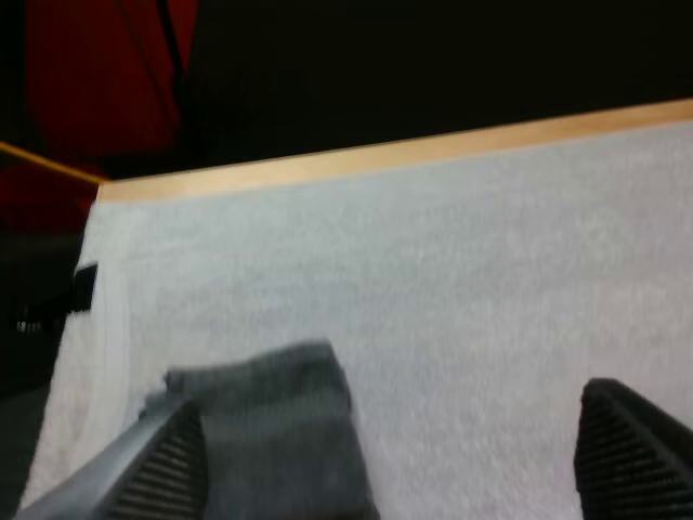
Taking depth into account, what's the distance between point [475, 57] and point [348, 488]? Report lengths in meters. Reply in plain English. Taking depth into account, point [475, 57] and point [348, 488] are 1.015 m apart.
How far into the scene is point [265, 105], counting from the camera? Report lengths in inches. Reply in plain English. Point [265, 105] lies at roughly 51.5 in from the camera.
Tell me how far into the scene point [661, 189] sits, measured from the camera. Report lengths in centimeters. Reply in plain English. The estimated depth of point [661, 189] from the camera is 72.0 cm.
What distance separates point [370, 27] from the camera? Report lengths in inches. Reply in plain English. Point [370, 27] has a depth from the camera of 48.8 in.
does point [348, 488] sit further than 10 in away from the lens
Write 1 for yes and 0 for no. 1
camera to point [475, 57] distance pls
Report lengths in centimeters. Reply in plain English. Looking through the camera, point [475, 57] is about 126.0 cm away.
